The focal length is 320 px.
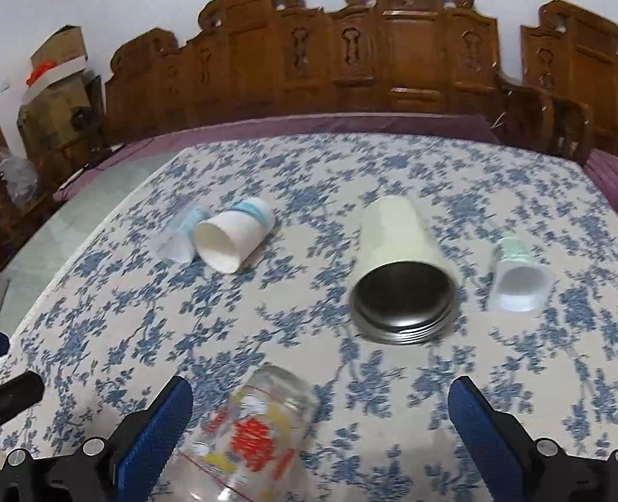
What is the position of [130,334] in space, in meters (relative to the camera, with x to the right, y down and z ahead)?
(-0.207, 0.090, 0.314)

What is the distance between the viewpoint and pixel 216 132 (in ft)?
4.182

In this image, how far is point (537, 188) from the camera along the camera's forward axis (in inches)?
17.14

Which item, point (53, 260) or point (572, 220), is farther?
point (53, 260)

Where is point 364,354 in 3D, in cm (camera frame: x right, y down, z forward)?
(4.8, 8.8, 25.9)

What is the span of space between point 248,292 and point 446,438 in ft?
0.796

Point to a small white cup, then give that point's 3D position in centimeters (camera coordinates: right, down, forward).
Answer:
(518, 278), at (19.3, 1.9, 24.6)

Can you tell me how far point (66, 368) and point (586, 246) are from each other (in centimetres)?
70.6

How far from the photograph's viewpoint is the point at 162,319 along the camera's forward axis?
0.325m

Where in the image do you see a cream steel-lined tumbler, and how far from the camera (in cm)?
(399, 275), 27.3 cm

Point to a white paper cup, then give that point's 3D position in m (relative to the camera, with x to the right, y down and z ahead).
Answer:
(232, 242), at (-0.082, -0.010, 0.336)

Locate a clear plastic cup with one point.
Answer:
(181,239)

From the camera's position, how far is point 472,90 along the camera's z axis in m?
1.021

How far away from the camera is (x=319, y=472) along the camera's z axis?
0.608ft

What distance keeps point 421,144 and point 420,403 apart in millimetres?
527

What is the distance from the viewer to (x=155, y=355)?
0.943 feet

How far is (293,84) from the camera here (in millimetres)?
1248

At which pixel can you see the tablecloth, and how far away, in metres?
(579, 409), 0.170 metres

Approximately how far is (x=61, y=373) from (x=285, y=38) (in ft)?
4.605

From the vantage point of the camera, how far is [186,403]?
102 mm

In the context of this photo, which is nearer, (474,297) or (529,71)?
(474,297)

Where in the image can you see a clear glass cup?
(253,440)

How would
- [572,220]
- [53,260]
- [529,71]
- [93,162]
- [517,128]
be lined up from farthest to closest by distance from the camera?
[93,162] → [529,71] → [517,128] → [53,260] → [572,220]
